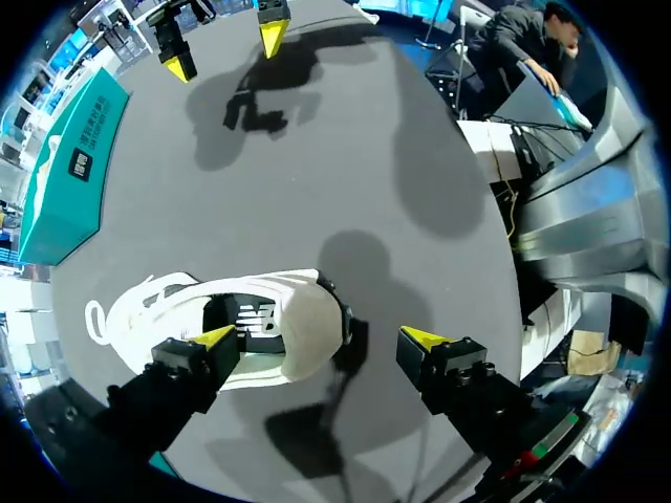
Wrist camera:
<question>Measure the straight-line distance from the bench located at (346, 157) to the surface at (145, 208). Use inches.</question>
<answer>They're about 11 in apart.</answer>
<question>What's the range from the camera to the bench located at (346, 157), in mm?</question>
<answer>240 mm, roughly.</answer>
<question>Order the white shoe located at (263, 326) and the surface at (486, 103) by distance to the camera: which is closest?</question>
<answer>The nearer one is the white shoe located at (263, 326).</answer>
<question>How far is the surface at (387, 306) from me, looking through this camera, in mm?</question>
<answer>Looks like 218 mm.</answer>
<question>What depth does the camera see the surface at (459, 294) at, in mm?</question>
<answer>I'd say 219 mm.</answer>
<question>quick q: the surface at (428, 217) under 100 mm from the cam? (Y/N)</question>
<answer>N.</answer>
